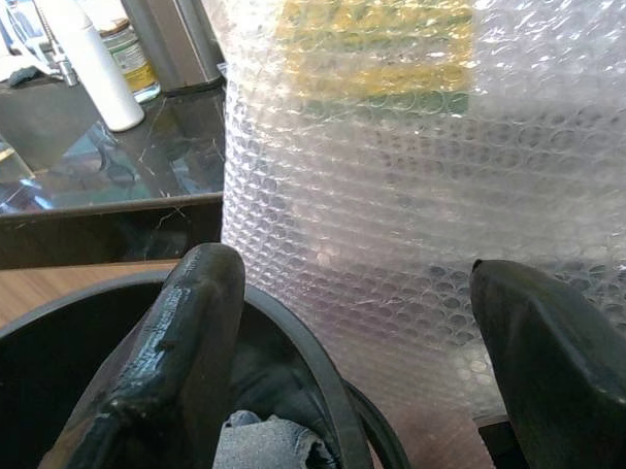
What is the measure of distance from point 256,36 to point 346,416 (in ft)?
0.480

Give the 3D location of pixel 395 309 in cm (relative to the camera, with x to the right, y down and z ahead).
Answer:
(4.3, 4.0, 22.0)

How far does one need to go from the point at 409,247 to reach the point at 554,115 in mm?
82

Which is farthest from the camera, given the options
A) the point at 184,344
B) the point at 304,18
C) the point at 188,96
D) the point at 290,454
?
the point at 188,96

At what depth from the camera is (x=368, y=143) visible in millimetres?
171

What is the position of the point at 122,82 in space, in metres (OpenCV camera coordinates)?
(-0.274, -0.218, 0.602)

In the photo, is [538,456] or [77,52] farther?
[77,52]

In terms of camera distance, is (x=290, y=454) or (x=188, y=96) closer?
(x=290, y=454)

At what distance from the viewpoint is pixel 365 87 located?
157 millimetres

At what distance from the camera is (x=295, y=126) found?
17.6 cm

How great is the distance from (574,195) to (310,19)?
118mm

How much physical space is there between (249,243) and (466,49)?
5.69 inches

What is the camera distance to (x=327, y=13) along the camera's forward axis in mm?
143

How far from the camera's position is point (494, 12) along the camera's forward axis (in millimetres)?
129

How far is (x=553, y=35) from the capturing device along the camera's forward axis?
128mm

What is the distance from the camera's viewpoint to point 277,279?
23.6 cm

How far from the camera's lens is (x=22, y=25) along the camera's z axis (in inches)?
34.25

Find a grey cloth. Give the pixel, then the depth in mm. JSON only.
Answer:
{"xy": [258, 445], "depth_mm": 297}
